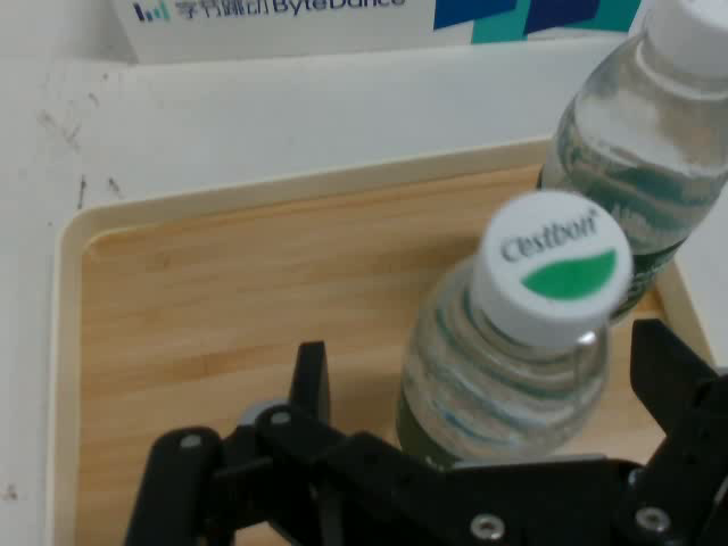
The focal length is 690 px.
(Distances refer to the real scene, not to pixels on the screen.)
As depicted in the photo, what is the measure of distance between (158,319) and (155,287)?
0.018 metres

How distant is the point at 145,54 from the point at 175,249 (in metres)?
0.133

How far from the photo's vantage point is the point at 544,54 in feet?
1.369

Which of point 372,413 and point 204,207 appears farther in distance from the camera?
point 204,207

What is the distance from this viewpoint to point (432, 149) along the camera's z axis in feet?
1.264

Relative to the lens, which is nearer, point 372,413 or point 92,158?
point 372,413

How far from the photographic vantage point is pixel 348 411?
0.316 m

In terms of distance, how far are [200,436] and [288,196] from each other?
0.244m

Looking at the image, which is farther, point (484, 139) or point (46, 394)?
point (484, 139)

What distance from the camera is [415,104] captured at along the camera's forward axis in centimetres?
40.1

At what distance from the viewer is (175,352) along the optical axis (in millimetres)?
331

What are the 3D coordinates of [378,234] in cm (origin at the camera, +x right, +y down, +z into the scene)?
(0.7, -2.0, 35.8)

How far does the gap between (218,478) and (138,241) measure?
0.257 meters

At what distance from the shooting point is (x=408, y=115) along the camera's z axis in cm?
39.7

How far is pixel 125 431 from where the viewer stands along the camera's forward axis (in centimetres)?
31.4

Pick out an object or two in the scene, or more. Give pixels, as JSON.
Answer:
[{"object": "clear green-labelled water bottle", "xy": [518, 341]}]

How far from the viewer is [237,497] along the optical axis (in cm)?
12.9

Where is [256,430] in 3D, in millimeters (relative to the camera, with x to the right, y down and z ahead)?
(-21, 31, 135)
